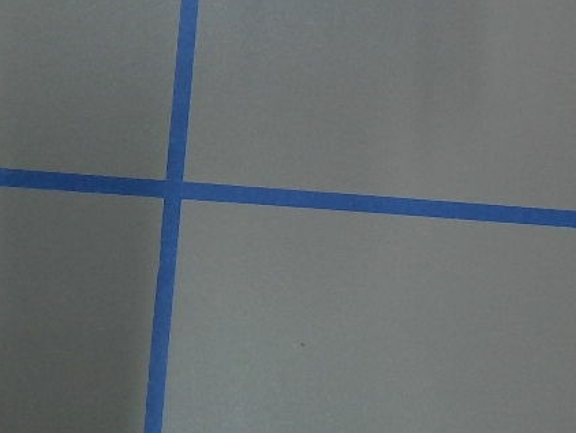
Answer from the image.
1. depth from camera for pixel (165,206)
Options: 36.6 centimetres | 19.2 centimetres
36.6 centimetres
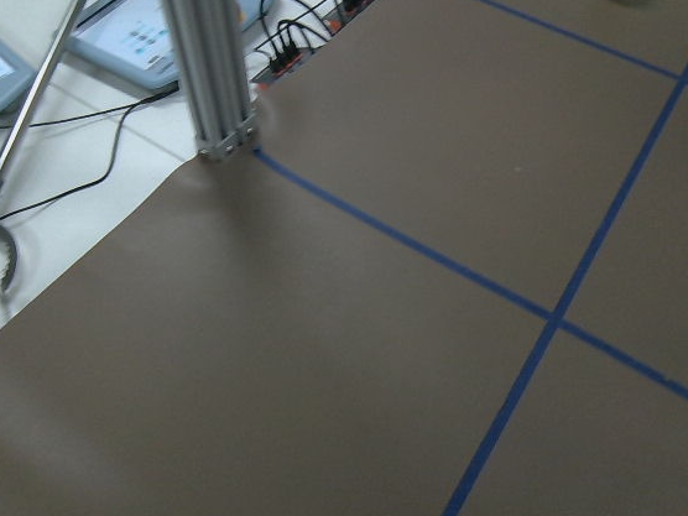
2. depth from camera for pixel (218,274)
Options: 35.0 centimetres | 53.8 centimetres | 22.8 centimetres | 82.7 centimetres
53.8 centimetres
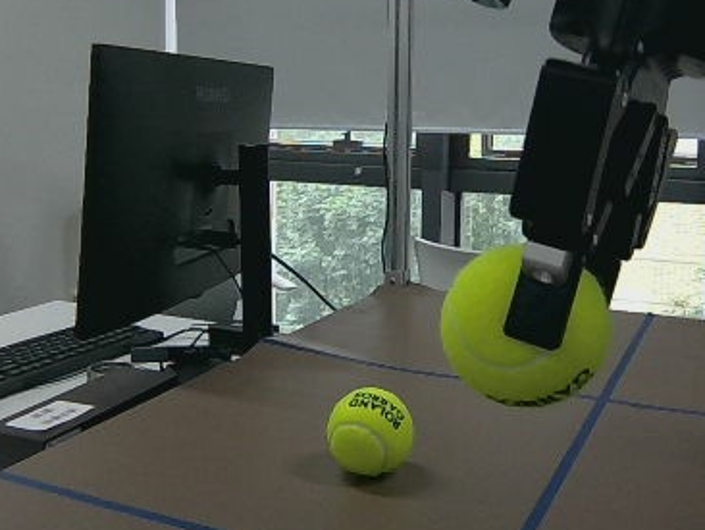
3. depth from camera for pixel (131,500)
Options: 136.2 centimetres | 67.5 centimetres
67.5 centimetres
